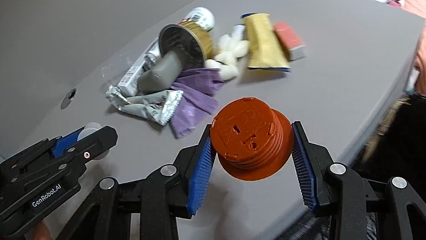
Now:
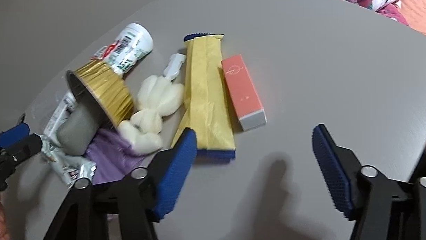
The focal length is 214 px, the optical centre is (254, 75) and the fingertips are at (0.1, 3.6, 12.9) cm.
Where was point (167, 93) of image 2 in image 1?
[239, 44]
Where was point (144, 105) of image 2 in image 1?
[224, 50]
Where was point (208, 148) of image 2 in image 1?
[274, 67]
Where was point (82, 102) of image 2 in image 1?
[173, 50]
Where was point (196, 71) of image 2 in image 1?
[259, 30]
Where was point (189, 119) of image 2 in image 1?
[260, 52]
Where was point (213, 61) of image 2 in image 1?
[267, 26]
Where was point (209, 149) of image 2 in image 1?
[275, 67]
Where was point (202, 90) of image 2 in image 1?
[265, 39]
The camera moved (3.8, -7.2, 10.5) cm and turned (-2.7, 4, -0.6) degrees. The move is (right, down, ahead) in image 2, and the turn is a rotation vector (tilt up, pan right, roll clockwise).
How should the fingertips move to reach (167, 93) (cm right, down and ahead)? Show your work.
In image 1: (239, 44)
Lens distortion: small
With the camera's turn undone = (239, 44) rotated by (2.7, -4, 0.6) degrees = (224, 33)
Shift in y = 33 - 93 = -60 px
Pixels from centre = 33 - 75 = -42 px
Depth = (focal length * move down - pixels from centre * move ahead) / shift = (214 * (-7.2) - (-42) * 10.5) / (-60) = (-1540.8 - (-441)) / (-60) = -1099.8 / (-60) = 18.3 cm
Right of the camera ≈ -7.9 cm
Down from the camera ≈ 1.6 cm
From the fingertips = (right, down, depth) - fingertips = (-7.9, 1.6, 18.3) - (0.1, 3.6, 12.9) = (-8.0, -2.0, 5.4) cm
Is that point where the fingertips would close? no
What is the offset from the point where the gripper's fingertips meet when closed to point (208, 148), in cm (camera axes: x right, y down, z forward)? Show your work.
In image 1: (274, 67)
Lens distortion: small
With the camera's turn undone = (274, 67) rotated by (2.7, -4, 0.6) degrees = (259, 57)
Shift in y = 57 - 148 = -91 px
Pixels from centre = 57 - 75 = -18 px
Depth = (focal length * move down - pixels from centre * move ahead) / shift = (214 * (-7.2) - (-18) * 10.5) / (-91) = (-1540.8 - (-189)) / (-91) = -1351.8 / (-91) = 14.9 cm
Right of the camera ≈ -3.3 cm
Down from the camera ≈ 5.4 cm
From the fingertips = (right, down, depth) - fingertips = (-3.3, 5.4, 14.9) - (0.1, 3.6, 12.9) = (-3.4, 1.8, 2.0) cm
Is that point where the fingertips would close? no
